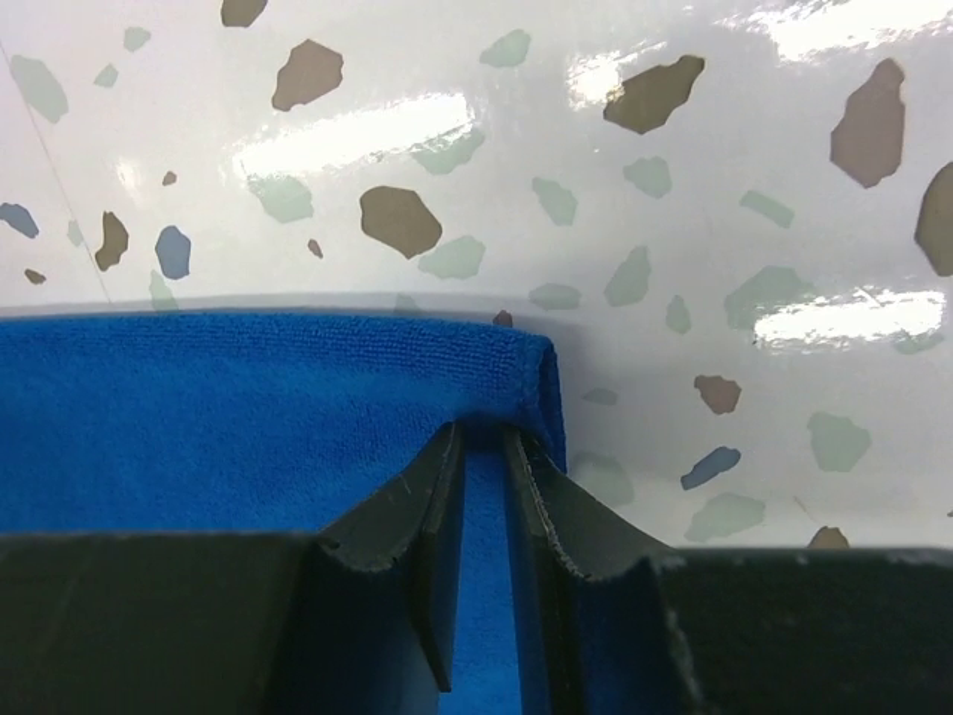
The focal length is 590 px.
How far does the blue towel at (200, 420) sit from the gripper fingertips, in cm?

about 9.3cm

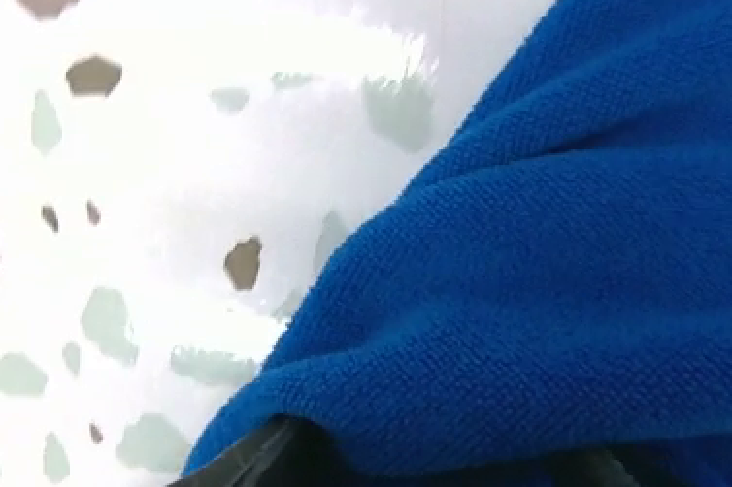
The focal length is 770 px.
How far does the blue towel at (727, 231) sit from the gripper fingertips, in cm?

about 6.4cm

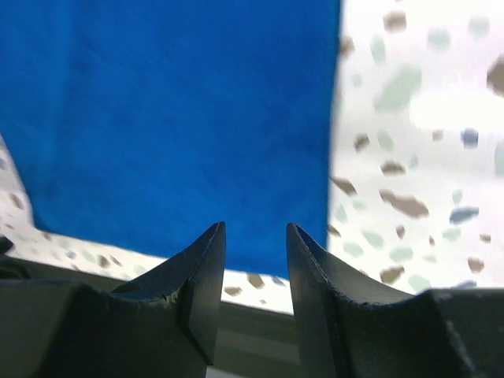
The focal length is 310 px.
How far does the blue towel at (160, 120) sit from the gripper fingertips, in cm?

about 11.9cm

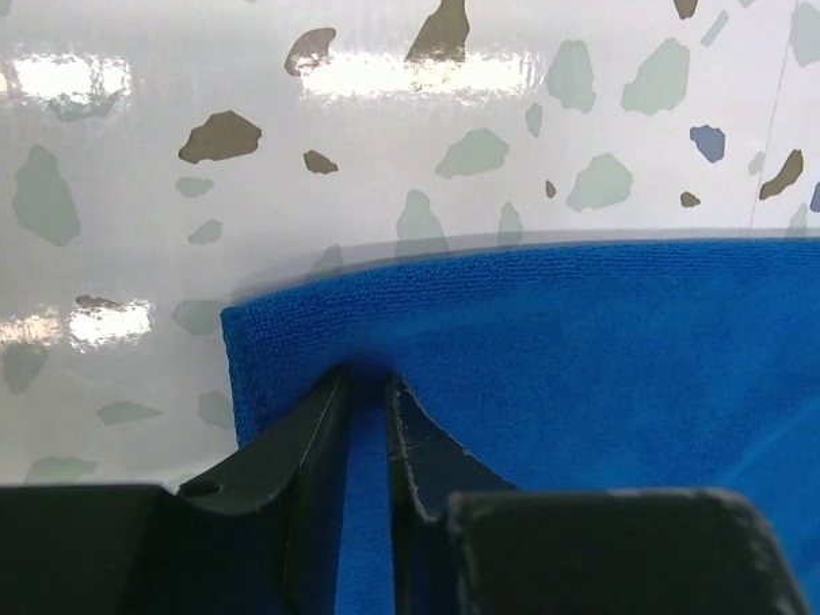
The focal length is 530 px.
How far does the blue towel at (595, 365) sit from the gripper fingertips, in cm?

about 7.6cm

